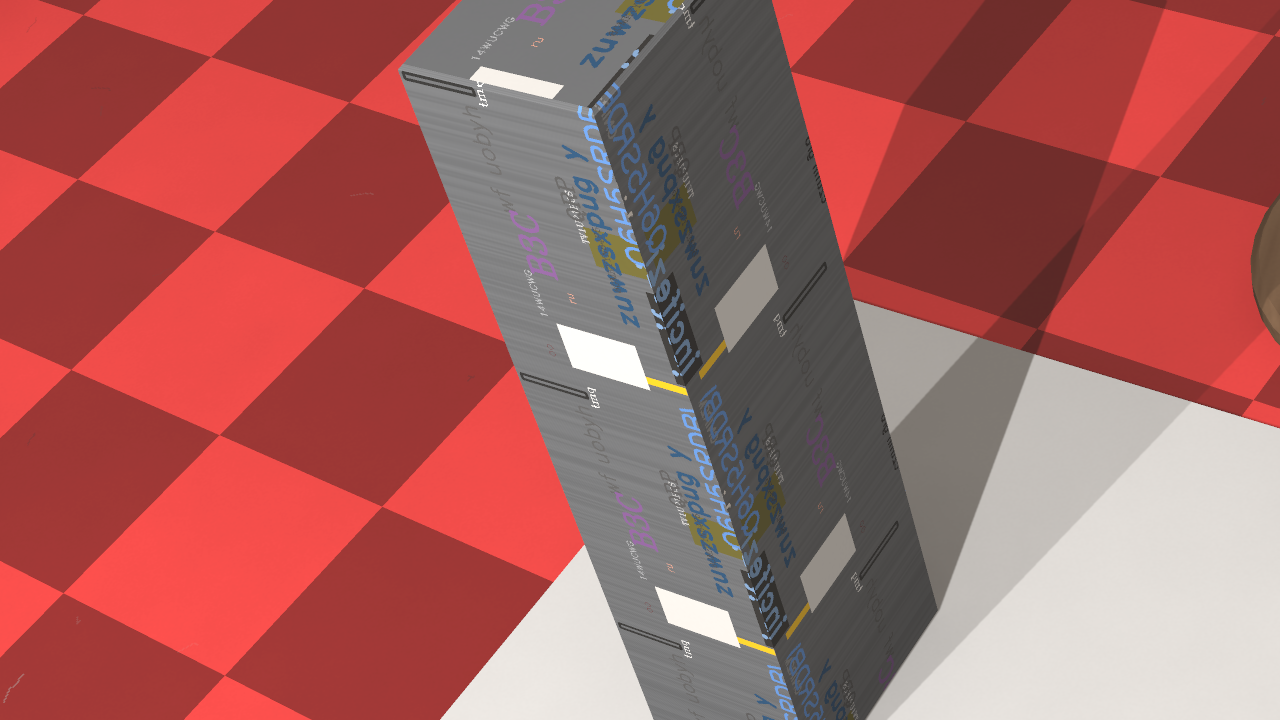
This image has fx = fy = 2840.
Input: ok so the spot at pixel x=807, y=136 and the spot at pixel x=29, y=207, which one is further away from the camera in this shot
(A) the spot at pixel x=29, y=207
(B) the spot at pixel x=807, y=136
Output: A
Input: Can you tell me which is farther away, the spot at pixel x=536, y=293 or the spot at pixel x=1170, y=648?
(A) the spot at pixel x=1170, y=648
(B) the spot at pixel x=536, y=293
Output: A
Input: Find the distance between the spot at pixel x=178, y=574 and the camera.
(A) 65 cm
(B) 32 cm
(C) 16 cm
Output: A
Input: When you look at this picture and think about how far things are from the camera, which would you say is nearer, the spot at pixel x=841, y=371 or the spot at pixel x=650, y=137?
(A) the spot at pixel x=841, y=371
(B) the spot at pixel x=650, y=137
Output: B
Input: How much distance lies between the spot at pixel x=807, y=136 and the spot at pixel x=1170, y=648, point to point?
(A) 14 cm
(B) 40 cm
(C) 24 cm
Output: A
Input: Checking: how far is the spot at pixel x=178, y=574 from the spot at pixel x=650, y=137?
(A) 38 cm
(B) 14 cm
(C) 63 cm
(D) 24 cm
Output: D
